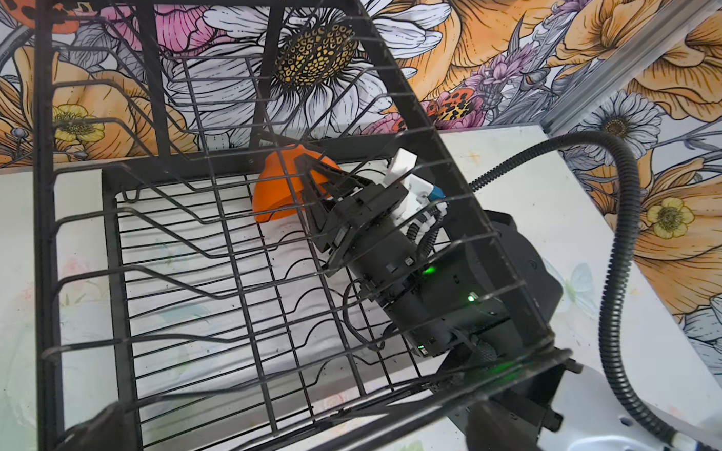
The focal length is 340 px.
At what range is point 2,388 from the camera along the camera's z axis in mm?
251

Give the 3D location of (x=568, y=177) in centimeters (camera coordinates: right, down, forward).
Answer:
(36.5, -8.2, 70.7)

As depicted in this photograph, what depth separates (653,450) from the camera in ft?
0.730

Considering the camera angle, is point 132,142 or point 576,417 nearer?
point 576,417

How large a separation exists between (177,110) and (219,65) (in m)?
0.078

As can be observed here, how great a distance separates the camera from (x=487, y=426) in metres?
0.096

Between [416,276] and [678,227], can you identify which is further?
[678,227]

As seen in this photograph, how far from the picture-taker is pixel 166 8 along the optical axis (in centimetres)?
29.2

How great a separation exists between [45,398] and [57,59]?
326 millimetres

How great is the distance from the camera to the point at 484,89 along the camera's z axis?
0.617 m

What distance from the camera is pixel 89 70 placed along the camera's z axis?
0.997 ft

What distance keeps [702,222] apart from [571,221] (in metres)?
0.183

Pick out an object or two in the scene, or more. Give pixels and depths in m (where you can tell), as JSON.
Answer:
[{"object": "orange bowl", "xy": [277, 192]}, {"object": "dish rack", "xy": [43, 199], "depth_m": 0.122}]

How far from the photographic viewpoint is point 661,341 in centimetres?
59.2

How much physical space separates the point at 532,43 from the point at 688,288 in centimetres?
46.3

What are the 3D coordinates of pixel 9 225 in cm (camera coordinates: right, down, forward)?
(-37.1, 0.0, 30.5)

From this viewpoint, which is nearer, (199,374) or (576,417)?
(576,417)

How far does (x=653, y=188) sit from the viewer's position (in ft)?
2.279
